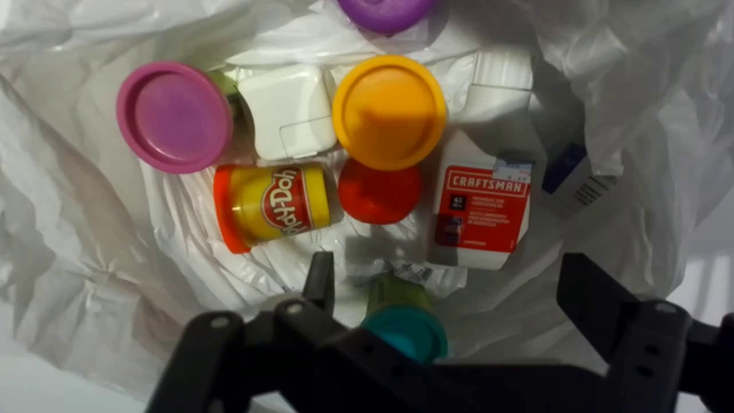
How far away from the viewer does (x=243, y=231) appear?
0.721 feet

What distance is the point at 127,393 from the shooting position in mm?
182

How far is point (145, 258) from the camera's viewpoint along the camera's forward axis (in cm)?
23.0

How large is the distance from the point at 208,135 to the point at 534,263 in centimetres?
17.5

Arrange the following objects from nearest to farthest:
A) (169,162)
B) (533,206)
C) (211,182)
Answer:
(169,162), (533,206), (211,182)

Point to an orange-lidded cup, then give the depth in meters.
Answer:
(388, 112), 0.190 meters

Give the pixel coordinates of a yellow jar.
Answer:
(286, 201)

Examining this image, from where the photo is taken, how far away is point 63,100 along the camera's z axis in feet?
0.600

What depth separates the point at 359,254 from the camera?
0.854ft

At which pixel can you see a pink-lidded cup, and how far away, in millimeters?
(175,117), 191 millimeters

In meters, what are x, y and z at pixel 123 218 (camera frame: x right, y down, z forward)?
(-0.126, 0.005, 0.217)

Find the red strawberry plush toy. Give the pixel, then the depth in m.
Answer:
(380, 197), 0.217 m

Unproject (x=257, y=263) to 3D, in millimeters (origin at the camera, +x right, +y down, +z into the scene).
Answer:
(-70, 34, 265)

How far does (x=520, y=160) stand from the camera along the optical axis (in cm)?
21.3

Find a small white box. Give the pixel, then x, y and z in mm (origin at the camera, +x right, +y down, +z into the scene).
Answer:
(290, 112), at (-40, -49, 212)

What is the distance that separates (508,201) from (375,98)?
0.089m

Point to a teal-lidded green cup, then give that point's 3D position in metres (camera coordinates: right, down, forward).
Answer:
[409, 326], at (0.021, 0.061, 0.219)

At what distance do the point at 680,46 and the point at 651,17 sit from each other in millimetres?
13

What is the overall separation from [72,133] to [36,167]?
0.023m

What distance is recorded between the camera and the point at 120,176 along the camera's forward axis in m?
0.215

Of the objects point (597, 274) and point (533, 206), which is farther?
point (533, 206)

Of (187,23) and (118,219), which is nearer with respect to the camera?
(187,23)

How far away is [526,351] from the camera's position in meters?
0.217
